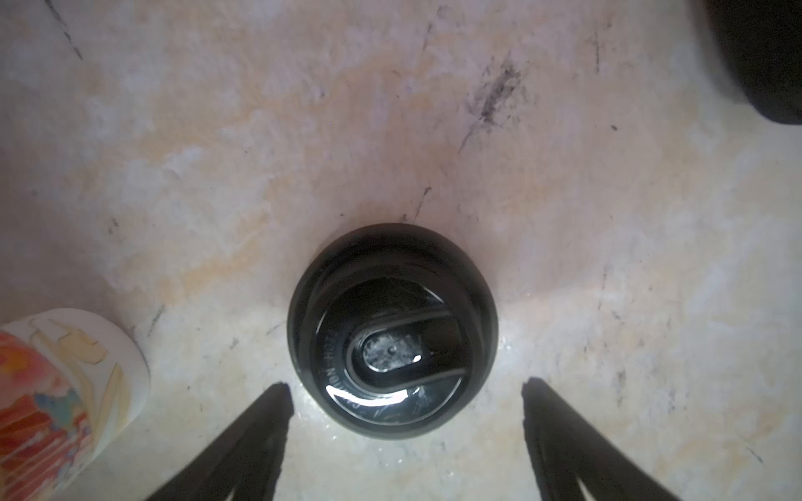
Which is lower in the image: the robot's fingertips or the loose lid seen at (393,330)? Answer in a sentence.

The robot's fingertips are lower in the image.

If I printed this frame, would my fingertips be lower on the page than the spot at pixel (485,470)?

No.

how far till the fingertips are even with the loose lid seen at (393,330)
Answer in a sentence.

To be level with the loose lid seen at (393,330), the gripper must still advance 18 millimeters.

